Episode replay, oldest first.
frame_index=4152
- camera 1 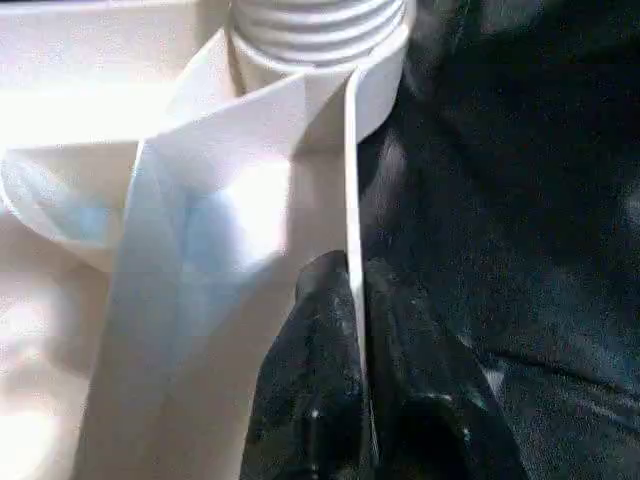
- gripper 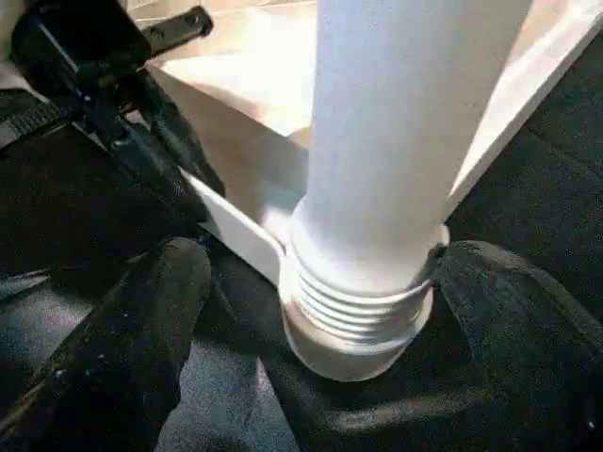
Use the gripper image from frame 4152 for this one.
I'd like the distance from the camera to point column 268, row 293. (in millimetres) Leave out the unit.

199

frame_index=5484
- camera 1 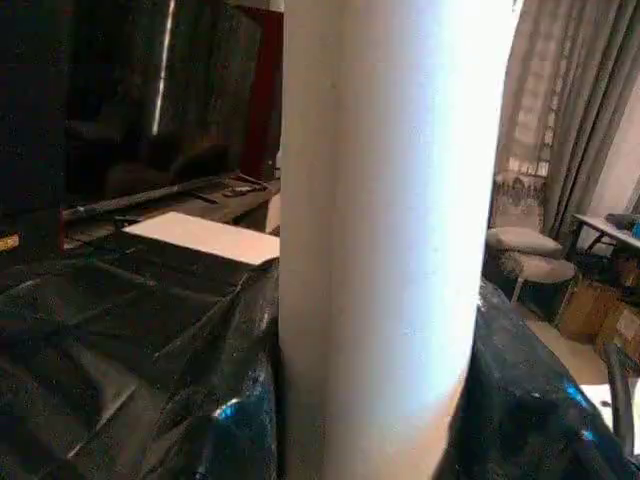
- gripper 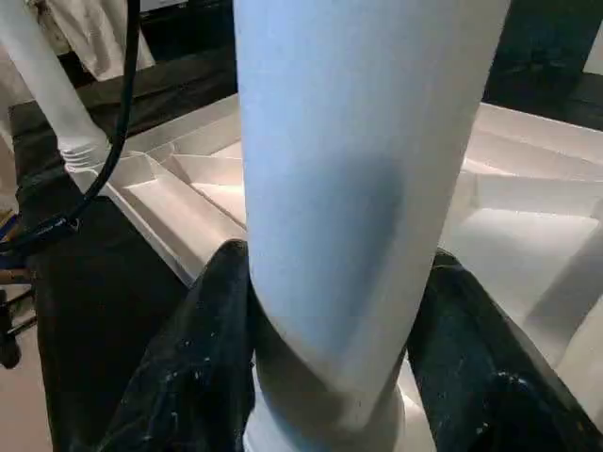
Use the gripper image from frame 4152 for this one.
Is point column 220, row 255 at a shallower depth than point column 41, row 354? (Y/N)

N

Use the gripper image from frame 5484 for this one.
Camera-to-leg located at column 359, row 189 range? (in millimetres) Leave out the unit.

57

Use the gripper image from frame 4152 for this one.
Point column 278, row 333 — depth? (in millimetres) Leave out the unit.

184

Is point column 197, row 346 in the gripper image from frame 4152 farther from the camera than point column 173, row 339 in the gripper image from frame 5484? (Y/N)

Y

